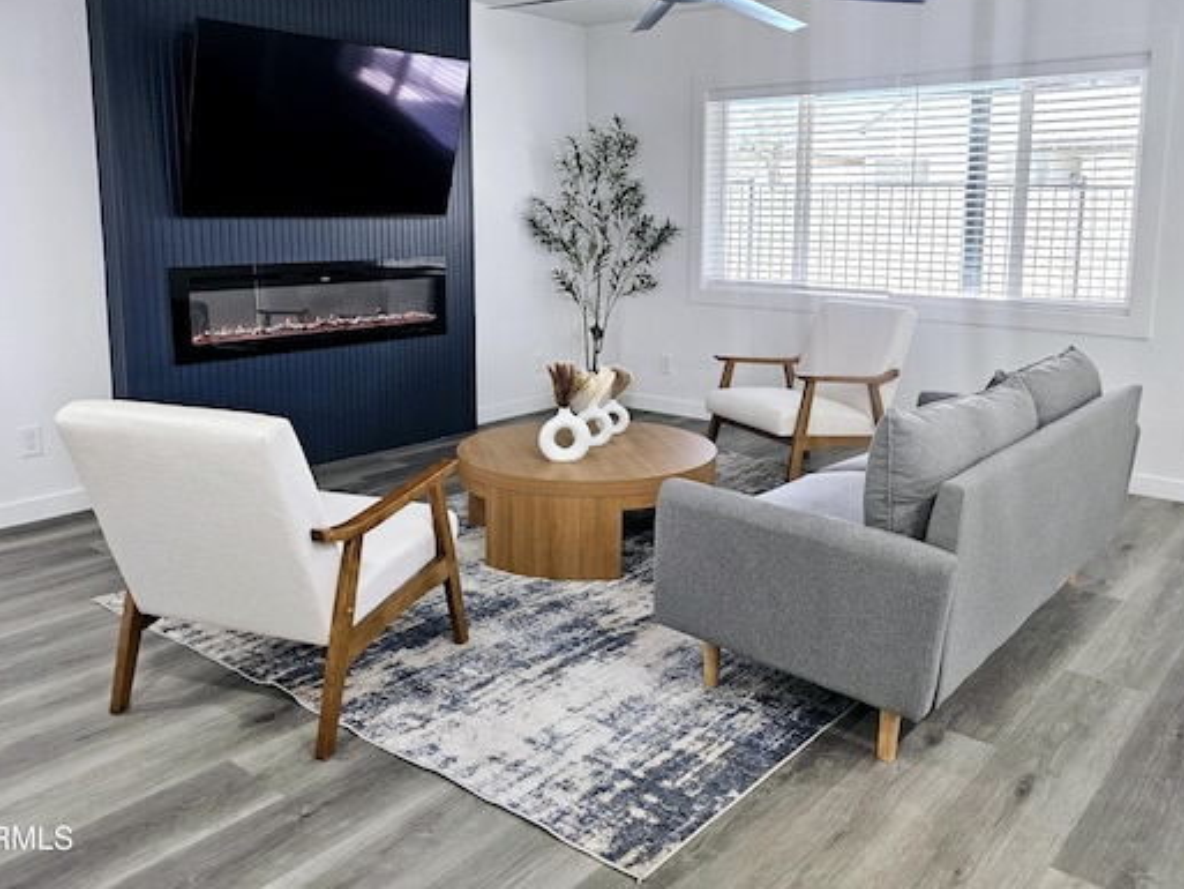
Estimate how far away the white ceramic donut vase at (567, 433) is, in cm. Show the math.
Edges: (537, 436), (591, 436)
True size ≈ 20.4 cm
Size in the image = 591 - 537 = 54 px
Focal length ≈ 970 px
Distance from the camera = focal length · true size / size in the image = 970 · 20.4 / 54 = 366.4 cm
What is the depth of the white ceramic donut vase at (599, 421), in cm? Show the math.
Edges: (594, 405), (603, 445)
True size ≈ 16.7 cm
Size in the image = √((603 - 594)² + (445 - 405)²) = 41 px
Distance from the camera = focal length · true size / size in the image = 970 · 16.7 / 41 = 395.1 cm
